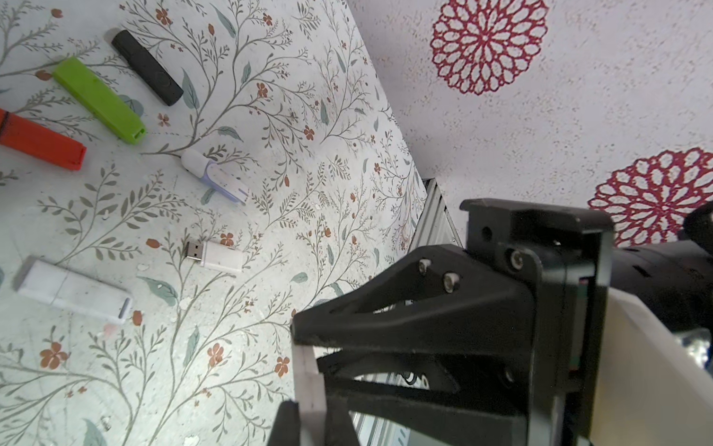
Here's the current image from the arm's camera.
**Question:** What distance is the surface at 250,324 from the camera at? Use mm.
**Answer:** 259 millimeters

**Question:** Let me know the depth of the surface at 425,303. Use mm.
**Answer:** 112 millimeters

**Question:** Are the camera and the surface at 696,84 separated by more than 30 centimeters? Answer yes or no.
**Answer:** yes

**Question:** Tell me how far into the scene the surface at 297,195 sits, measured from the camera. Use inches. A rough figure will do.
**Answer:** 13 inches

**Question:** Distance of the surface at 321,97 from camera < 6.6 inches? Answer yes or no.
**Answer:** no

